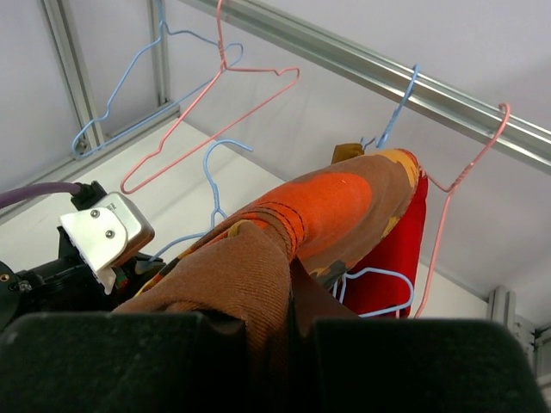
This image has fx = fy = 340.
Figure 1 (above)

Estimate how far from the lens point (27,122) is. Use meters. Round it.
0.73 m from the camera.
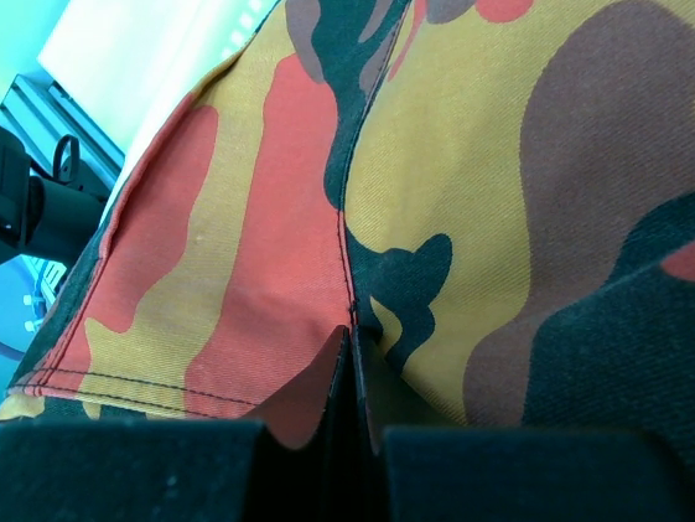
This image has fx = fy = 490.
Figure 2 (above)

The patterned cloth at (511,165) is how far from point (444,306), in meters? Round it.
Close to 0.04 m.
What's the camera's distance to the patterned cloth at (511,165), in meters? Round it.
The patterned cloth at (511,165) sits about 0.11 m away.
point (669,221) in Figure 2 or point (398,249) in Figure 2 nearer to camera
Looks like point (669,221) in Figure 2.
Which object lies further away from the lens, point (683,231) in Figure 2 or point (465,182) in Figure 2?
Point (465,182) in Figure 2 is further.
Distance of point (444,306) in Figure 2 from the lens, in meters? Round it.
That's 0.11 m.
